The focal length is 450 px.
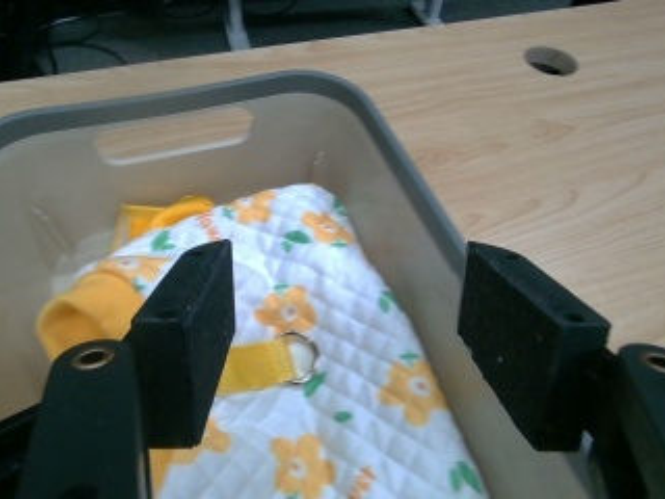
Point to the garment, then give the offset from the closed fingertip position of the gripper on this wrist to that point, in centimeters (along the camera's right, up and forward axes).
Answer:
(333, 302), offset (-0.3, -1.8, 10.2)

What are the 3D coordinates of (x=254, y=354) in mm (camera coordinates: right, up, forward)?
(-36, -48, 205)

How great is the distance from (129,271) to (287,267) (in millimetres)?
72

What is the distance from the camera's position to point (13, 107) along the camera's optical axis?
328 millimetres

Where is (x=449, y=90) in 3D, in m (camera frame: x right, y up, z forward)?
(0.100, 0.137, 0.394)

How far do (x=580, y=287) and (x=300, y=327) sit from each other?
0.18 meters

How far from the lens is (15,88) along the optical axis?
0.34 m

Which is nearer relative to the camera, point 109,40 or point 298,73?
point 298,73

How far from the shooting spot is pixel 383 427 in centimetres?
19.0

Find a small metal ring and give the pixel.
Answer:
(302, 354)

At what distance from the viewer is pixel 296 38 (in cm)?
161.1

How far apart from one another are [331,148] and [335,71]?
16.4 cm

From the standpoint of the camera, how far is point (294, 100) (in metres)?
0.25

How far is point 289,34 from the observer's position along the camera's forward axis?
161.8cm

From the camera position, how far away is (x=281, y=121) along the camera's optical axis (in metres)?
0.25

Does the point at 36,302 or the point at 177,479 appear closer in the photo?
the point at 177,479

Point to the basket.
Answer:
[177,98]

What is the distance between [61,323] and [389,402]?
0.477ft

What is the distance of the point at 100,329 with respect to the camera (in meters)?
0.18

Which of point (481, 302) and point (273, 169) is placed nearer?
point (481, 302)
